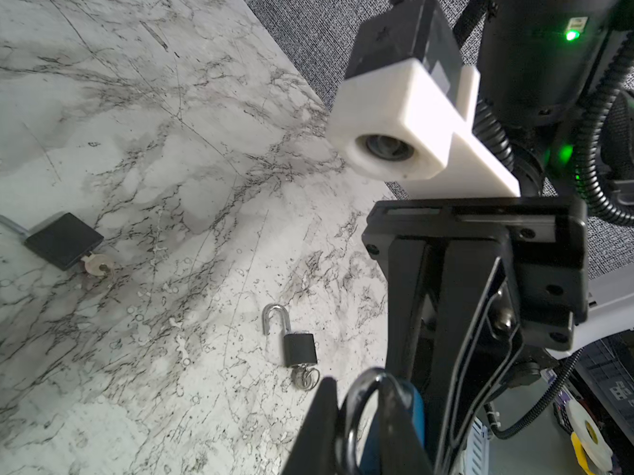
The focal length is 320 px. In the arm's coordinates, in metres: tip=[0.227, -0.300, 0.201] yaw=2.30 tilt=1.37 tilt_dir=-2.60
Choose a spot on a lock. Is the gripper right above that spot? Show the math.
Lock: pixel (64, 241)
Spot straight below the gripper: below the picture
Offset right in the picture ≈ -0.107 m
Offset up in the picture ≈ 0.121 m
Picture right, in the arm's axes = (cos(yaw), sin(yaw)) = (cos(2.30), sin(2.30)) = (-0.666, 0.746)
Picture up, in the arm's axes = (-sin(yaw), cos(yaw)) = (-0.746, -0.666)
Move = offset right * picture right + offset up * picture up = -0.107 * (-0.666, 0.746) + 0.121 * (-0.746, -0.666) = (-0.019, -0.160) m
Goal = tip + move = (0.227, -0.300) + (-0.019, -0.160) = (0.208, -0.460) m
Length of the move = sqrt((-0.019)^2 + (-0.160)^2) = 0.161 m
Lined up (within 0.02 m)? 0.161 >= 0.02, so no
